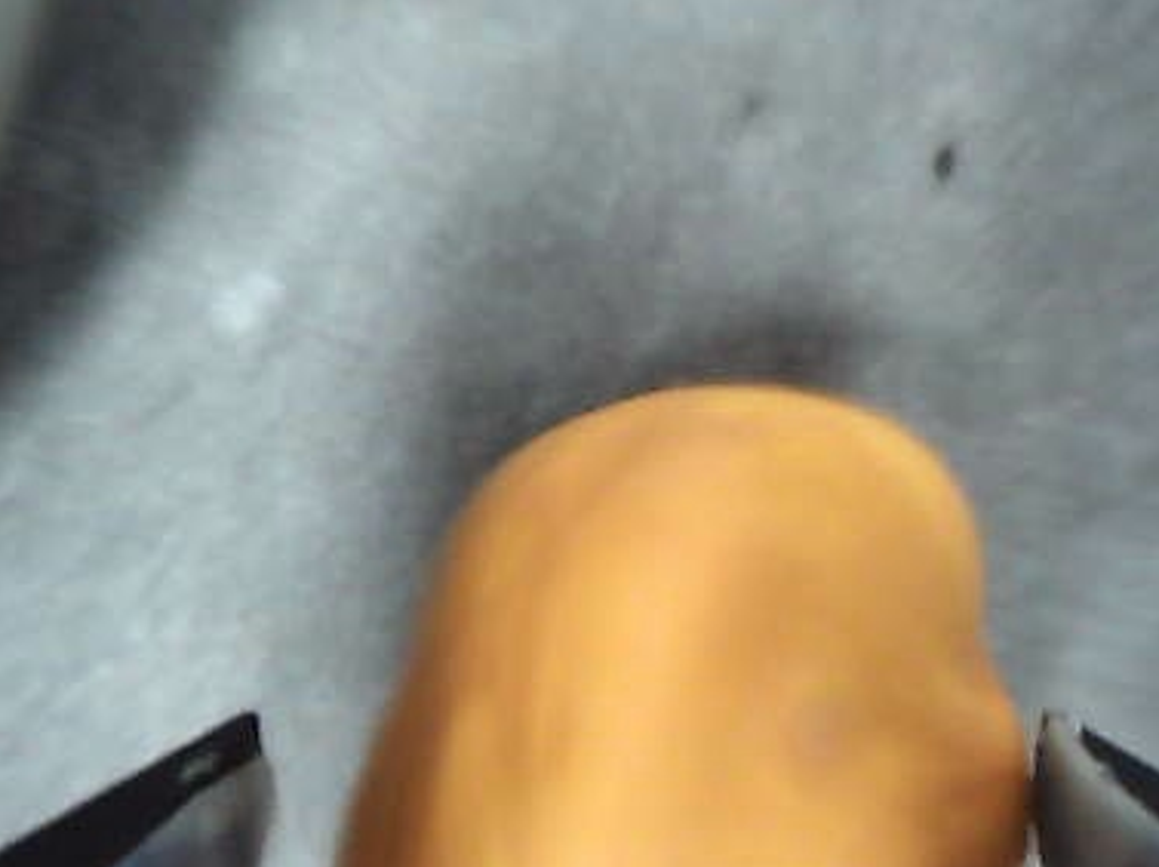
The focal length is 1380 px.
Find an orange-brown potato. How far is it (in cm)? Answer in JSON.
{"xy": [687, 831], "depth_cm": 11.0}
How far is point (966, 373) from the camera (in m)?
0.171
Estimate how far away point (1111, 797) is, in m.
0.114
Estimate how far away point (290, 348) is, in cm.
17.3
